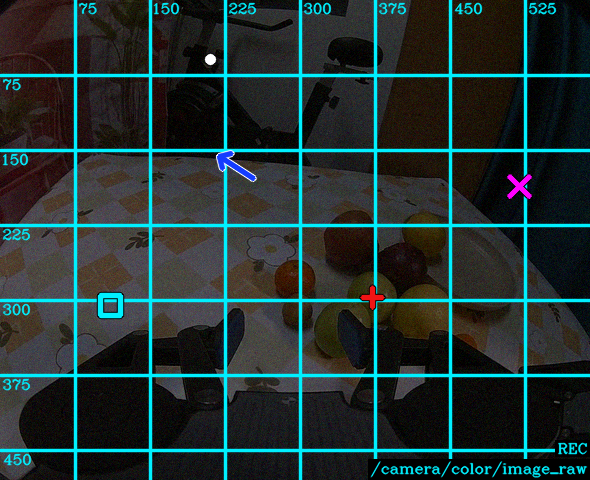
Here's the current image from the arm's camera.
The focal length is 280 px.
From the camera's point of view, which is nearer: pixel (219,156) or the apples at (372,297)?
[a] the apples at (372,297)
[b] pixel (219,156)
a
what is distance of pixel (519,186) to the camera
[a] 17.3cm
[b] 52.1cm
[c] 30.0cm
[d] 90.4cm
b
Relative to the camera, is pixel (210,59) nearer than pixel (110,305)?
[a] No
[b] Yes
a
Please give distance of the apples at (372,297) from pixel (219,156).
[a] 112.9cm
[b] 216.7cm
a
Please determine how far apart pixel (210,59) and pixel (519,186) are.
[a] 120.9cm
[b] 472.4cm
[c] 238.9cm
a
